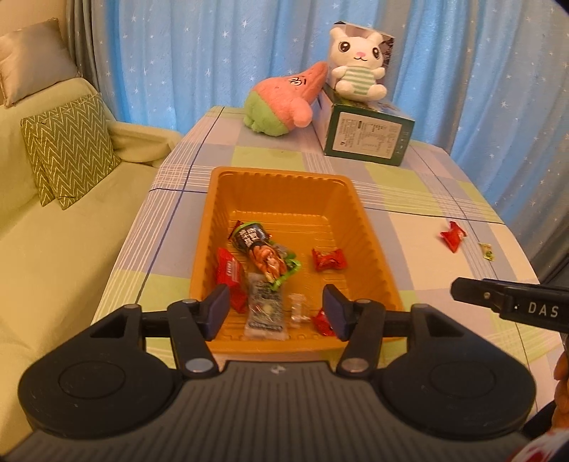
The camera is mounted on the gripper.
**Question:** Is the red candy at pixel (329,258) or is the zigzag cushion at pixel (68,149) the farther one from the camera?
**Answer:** The zigzag cushion.

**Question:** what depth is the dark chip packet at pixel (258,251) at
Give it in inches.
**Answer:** 12.3 inches.

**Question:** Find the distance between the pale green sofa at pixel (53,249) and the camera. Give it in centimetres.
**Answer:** 66.8 centimetres.

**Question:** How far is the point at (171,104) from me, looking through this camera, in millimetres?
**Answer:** 1067 millimetres.

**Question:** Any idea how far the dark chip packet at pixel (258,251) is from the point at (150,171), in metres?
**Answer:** 0.942 metres.

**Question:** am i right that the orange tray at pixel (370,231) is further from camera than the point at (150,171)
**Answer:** Nope.

